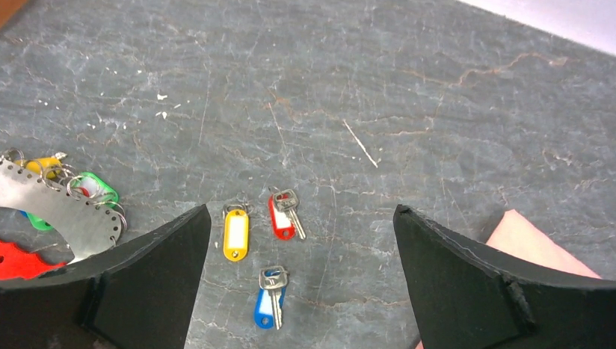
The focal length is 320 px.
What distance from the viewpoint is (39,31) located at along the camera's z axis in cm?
38.2

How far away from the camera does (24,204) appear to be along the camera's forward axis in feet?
0.94

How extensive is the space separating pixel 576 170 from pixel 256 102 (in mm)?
390

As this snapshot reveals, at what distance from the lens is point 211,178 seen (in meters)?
0.33

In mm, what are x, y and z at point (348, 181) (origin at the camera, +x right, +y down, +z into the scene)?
(43, 7, 346)

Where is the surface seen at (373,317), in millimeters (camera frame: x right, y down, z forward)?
(59, 130, 291)

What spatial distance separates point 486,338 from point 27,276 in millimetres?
339

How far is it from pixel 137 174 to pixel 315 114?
0.655ft

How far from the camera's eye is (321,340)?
0.28 meters

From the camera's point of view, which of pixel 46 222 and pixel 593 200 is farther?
pixel 593 200

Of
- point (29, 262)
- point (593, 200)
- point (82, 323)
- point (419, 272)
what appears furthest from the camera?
point (593, 200)

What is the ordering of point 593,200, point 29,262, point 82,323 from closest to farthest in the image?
1. point 82,323
2. point 29,262
3. point 593,200

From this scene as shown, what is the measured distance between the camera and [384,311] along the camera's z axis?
0.967ft

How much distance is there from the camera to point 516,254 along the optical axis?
311 millimetres

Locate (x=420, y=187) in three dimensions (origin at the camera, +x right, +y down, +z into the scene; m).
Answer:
(0.123, 0.014, 0.353)

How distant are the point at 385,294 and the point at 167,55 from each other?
363 mm

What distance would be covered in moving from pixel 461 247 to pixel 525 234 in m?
0.28

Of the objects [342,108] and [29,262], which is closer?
[29,262]

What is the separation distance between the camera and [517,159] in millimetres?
384

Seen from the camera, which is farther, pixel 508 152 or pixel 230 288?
pixel 508 152

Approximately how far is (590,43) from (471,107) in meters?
0.26

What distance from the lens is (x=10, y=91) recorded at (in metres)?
0.34

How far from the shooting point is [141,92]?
363mm
